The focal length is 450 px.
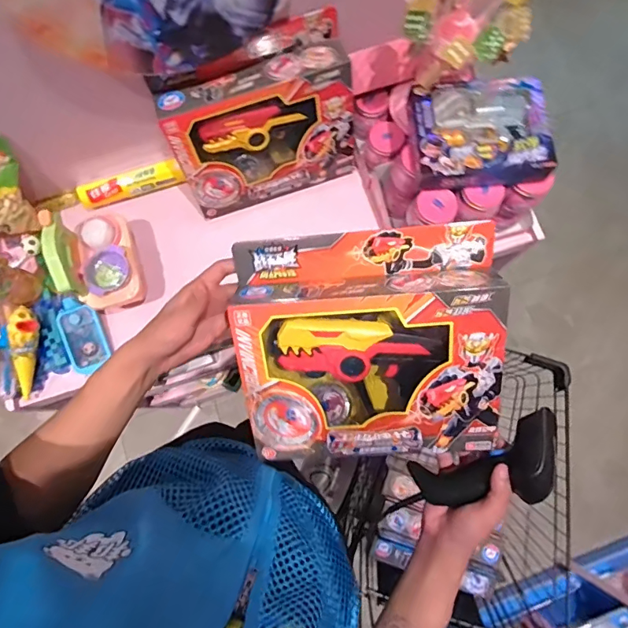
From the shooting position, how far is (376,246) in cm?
46.5

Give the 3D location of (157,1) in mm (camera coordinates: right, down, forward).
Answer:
(-161, -321, 463)

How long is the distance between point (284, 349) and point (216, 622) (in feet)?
0.800

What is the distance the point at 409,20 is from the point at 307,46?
0.481 ft

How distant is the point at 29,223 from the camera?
0.724 meters

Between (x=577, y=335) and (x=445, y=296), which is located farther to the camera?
(x=577, y=335)

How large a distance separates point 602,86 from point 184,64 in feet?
5.670

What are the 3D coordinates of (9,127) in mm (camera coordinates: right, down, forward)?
(-483, -297, 715)

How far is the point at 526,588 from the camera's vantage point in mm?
1411

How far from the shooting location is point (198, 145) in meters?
0.652

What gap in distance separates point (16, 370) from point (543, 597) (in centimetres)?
153.4

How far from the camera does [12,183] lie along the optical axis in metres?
0.672

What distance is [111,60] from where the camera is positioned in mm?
510

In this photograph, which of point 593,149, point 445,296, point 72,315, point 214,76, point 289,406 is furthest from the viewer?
point 593,149

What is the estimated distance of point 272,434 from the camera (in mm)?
508

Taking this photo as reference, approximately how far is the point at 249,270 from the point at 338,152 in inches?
13.51

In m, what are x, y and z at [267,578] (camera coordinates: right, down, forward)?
(-0.039, 0.219, 0.373)

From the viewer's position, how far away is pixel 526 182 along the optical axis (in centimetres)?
62.1

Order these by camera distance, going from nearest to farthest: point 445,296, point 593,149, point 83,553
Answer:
point 83,553
point 445,296
point 593,149

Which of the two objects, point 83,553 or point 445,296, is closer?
point 83,553

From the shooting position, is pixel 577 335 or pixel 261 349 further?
pixel 577 335

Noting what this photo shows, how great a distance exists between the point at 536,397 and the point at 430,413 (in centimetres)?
68.3

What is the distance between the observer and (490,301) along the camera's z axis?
0.424 metres
